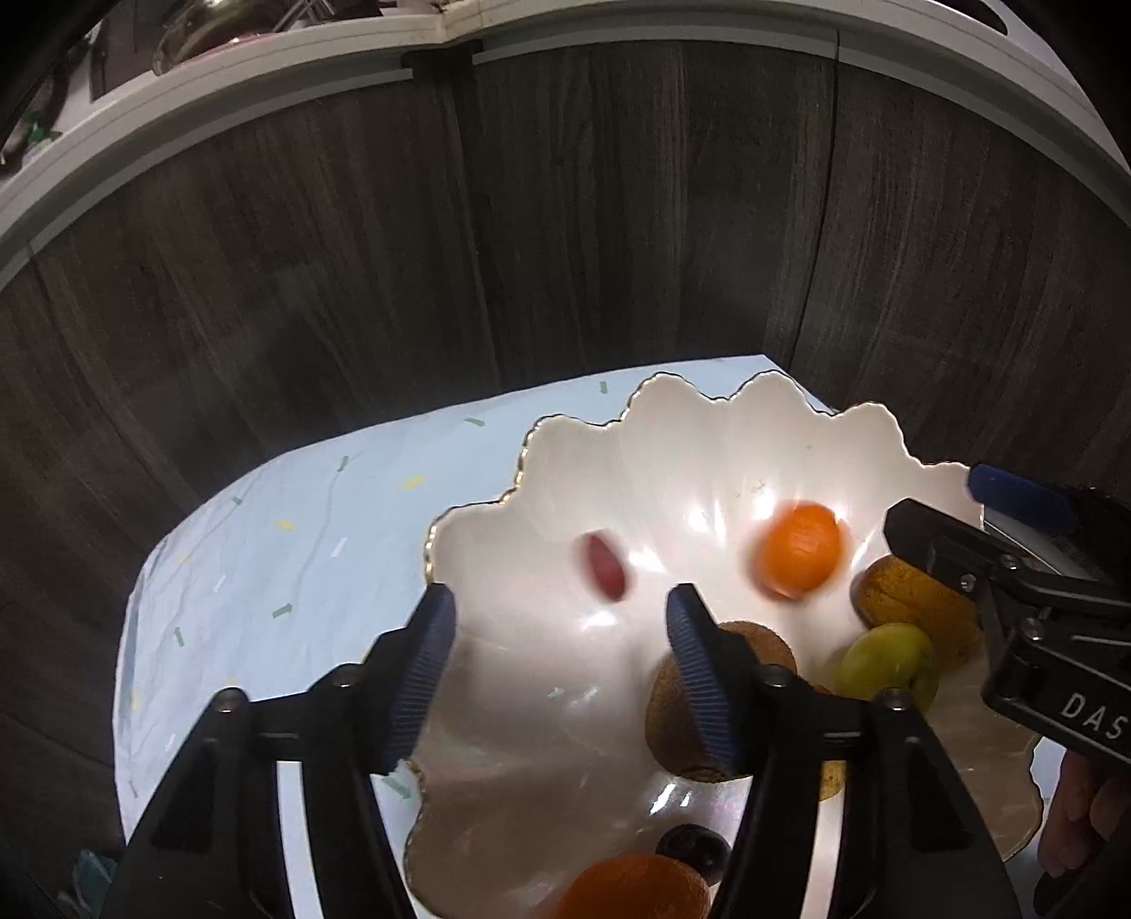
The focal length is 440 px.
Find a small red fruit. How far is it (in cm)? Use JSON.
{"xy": [606, 566], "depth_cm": 20.2}
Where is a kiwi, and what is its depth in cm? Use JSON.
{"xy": [671, 707], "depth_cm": 12.8}
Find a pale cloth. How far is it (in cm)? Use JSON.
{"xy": [283, 566], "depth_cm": 22.5}
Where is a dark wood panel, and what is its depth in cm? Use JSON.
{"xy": [565, 248], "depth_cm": 41.0}
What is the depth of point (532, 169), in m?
0.359
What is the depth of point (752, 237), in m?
0.288
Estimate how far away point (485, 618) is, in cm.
16.1
